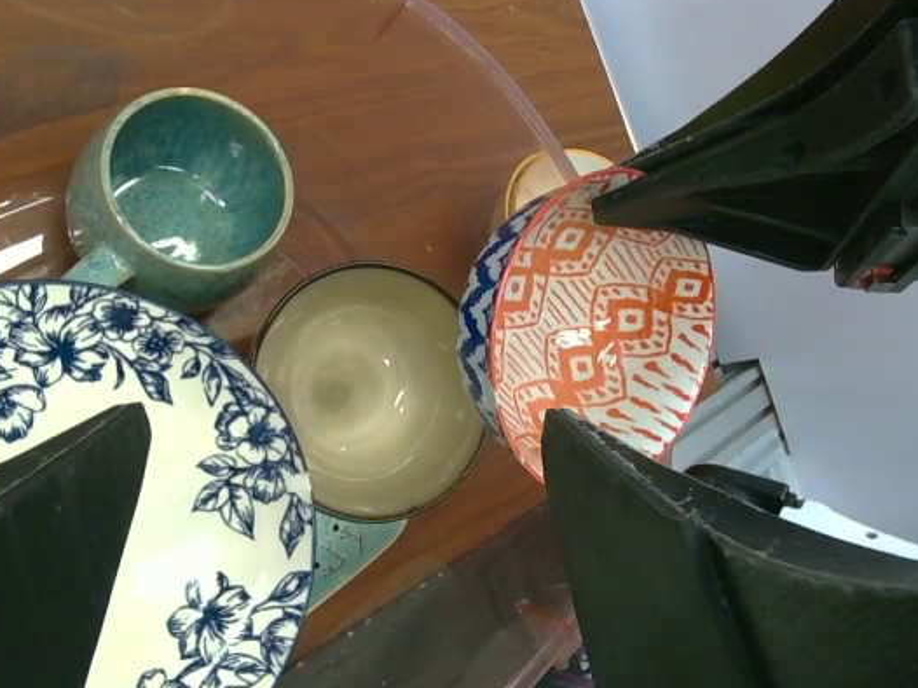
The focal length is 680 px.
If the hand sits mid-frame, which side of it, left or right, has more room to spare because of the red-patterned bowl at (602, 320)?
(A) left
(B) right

(A)

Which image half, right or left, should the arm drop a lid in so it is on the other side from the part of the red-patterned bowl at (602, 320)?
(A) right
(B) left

(B)

